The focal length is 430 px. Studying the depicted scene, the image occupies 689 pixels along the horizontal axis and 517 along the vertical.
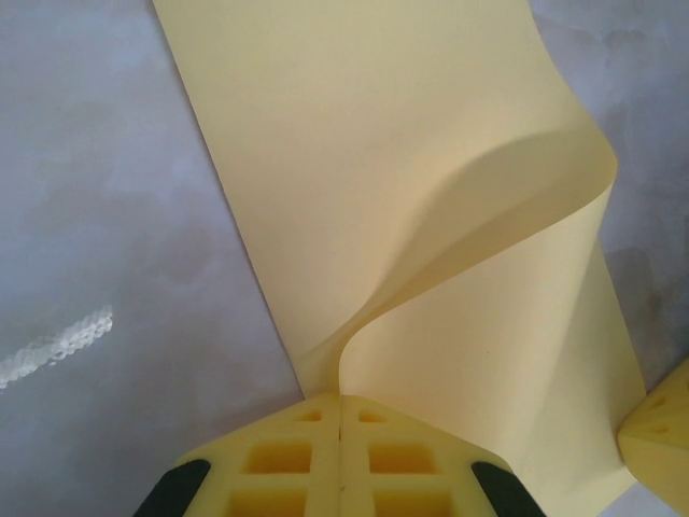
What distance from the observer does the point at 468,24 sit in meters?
0.11

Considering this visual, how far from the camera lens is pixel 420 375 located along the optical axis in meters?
0.10

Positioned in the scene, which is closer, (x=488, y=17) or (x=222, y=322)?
(x=222, y=322)

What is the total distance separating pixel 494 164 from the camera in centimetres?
11.2

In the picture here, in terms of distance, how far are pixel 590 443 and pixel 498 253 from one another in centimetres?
6.5

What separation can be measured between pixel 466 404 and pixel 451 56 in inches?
3.47

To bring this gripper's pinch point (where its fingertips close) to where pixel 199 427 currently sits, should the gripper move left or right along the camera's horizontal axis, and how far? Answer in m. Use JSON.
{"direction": "left", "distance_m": 0.029}

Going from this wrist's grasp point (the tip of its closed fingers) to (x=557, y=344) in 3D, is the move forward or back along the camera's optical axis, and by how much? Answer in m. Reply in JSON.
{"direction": "forward", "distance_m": 0.024}

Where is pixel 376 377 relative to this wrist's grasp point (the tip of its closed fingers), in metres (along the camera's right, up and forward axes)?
(0.008, 0.008, 0.004)

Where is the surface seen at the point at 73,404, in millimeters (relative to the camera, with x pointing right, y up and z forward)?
(-50, -27, 79)

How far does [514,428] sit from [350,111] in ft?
0.30

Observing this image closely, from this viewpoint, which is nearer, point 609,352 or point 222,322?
point 222,322

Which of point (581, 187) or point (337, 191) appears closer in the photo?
point (337, 191)

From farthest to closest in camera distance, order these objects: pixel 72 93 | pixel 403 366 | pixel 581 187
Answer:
pixel 581 187 > pixel 403 366 > pixel 72 93

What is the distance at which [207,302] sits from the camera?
0.09 metres

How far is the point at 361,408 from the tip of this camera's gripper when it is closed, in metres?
0.01

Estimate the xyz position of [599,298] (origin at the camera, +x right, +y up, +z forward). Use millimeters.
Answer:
(78, -11, 124)

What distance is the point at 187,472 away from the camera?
6.0 cm

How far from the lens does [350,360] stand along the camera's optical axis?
0.10 meters

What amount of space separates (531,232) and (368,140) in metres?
0.05

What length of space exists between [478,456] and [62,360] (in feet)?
0.25

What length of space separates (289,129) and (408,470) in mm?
71

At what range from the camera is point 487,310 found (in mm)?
108

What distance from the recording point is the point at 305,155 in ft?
0.31

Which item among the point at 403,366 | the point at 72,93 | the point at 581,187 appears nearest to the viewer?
the point at 72,93

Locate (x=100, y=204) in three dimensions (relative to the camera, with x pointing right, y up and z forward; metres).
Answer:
(-0.046, 0.011, 0.081)

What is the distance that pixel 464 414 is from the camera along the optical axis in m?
0.11
